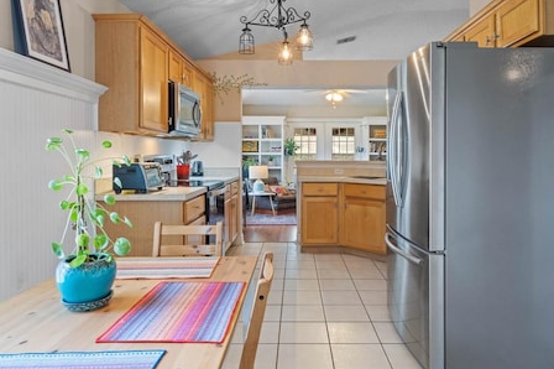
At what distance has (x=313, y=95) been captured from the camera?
29.5 feet

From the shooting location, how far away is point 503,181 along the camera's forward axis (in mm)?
1951

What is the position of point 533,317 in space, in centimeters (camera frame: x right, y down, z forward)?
(131, 67, 199)

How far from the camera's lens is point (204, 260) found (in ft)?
5.73

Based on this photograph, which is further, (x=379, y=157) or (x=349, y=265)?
(x=379, y=157)

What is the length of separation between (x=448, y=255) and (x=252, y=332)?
1345mm

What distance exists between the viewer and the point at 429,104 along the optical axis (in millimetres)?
1961

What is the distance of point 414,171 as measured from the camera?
2.13m

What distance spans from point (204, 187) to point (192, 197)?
0.47 metres

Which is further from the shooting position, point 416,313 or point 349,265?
point 349,265

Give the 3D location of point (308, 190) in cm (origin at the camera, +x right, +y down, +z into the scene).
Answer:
(38, 6, 467)

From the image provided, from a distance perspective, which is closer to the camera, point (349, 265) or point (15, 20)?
point (15, 20)

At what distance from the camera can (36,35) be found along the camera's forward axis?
230 centimetres

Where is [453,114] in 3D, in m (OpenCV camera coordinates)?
(0.90, -0.36, 1.94)

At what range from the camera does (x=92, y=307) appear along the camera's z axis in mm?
1245

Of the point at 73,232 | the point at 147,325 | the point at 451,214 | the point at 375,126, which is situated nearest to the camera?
the point at 147,325

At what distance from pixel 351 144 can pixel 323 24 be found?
5621 millimetres

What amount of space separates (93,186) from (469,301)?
2652 mm

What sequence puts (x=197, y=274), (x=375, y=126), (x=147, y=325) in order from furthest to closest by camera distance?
(x=375, y=126) > (x=197, y=274) > (x=147, y=325)

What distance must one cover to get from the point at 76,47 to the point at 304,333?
2478 mm

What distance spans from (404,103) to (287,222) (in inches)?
188

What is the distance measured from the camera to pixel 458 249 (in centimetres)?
198

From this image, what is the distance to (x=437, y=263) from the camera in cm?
200
